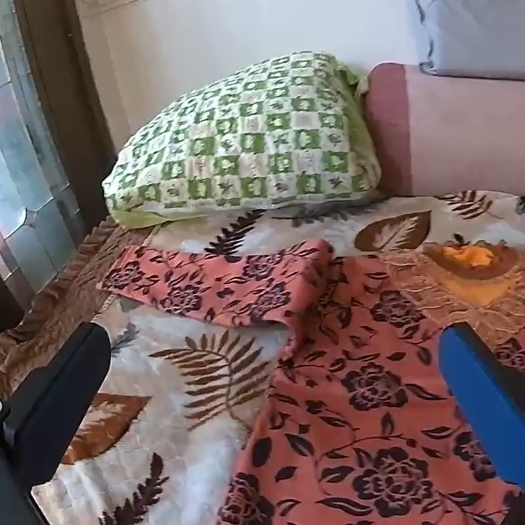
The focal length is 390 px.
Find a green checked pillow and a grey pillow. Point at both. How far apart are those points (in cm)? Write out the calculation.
Green checked pillow: at (276, 134), depth: about 66.7 cm
Grey pillow: at (510, 7), depth: about 64.0 cm
Gap in the image plane: about 60.6 cm
Depth gap = 66.7 - 64.0 = 2.7 cm
Total distance = sqrt(gap in the image plane^2 + depth gap^2) = sqrt(60.6^2 + 2.7^2) = 60.7 cm
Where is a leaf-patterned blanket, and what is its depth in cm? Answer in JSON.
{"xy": [136, 492], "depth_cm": 30.2}
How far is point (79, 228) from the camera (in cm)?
110.6
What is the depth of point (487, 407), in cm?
7.6
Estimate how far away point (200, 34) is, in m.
1.025
